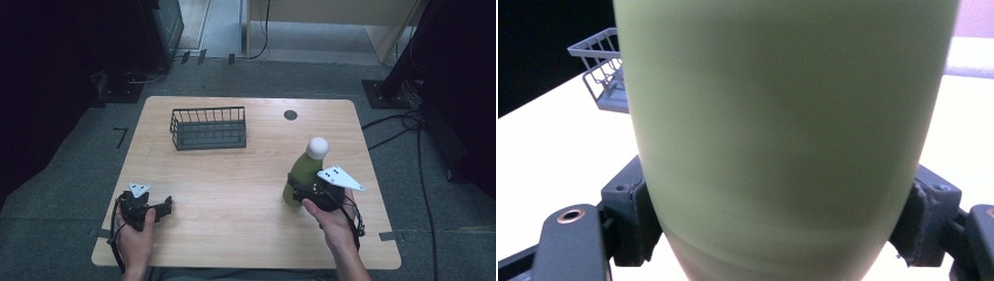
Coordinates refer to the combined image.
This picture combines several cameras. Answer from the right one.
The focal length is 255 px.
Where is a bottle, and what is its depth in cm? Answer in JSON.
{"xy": [785, 135], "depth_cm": 4.4}
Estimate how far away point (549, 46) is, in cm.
101.3
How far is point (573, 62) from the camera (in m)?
1.107
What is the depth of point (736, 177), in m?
0.049
